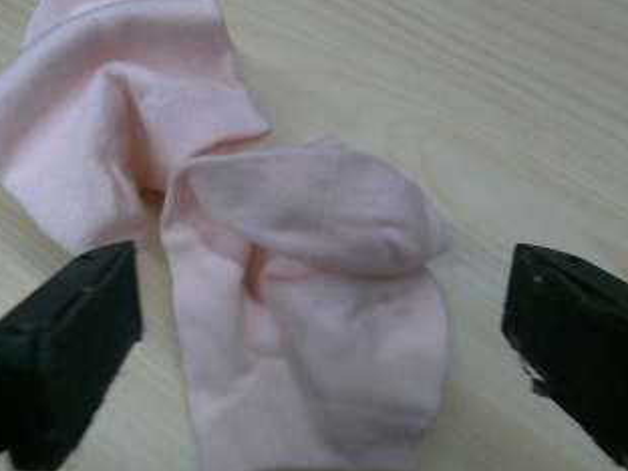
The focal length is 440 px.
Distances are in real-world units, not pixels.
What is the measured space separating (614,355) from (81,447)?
146 millimetres

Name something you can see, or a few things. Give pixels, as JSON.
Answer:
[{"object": "pink sock", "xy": [300, 296]}]

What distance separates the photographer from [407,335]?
125mm

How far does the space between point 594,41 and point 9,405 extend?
0.226 meters

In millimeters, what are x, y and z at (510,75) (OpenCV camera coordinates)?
(78, -64, 179)

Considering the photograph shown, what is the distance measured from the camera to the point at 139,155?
126 mm

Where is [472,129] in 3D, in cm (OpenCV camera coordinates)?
(6.0, -4.0, 17.1)

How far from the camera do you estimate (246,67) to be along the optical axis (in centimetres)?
17.6

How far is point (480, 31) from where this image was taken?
0.185 m

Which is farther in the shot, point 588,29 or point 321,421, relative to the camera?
point 588,29

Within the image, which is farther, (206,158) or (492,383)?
(492,383)

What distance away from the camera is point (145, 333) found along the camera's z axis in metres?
0.145

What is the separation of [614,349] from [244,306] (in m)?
0.094

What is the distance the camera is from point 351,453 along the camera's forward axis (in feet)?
0.419

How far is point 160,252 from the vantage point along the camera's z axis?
6.04 inches

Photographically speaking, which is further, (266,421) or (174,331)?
(174,331)

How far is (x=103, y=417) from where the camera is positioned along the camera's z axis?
0.137 meters

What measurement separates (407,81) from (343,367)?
115mm
